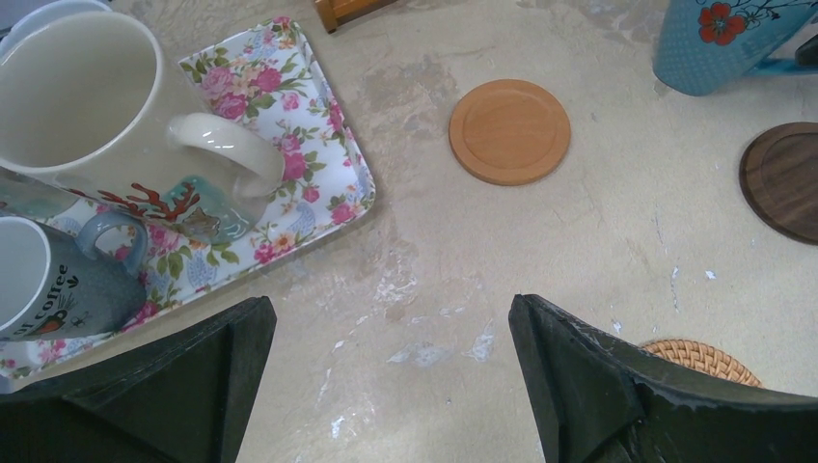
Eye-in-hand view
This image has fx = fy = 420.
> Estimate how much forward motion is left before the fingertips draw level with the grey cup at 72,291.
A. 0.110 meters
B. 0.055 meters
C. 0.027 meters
B. 0.055 meters
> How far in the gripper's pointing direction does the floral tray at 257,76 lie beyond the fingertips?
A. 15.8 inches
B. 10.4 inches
B. 10.4 inches
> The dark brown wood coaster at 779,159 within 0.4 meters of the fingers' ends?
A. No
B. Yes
B. Yes
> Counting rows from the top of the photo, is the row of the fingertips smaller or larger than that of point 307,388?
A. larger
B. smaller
B. smaller
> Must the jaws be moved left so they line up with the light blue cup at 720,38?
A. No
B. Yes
A. No
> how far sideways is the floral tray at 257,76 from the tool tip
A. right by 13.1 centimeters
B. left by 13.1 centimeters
B. left by 13.1 centimeters
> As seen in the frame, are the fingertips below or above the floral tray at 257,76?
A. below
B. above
A. below
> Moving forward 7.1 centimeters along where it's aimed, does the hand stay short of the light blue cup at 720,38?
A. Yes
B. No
A. Yes
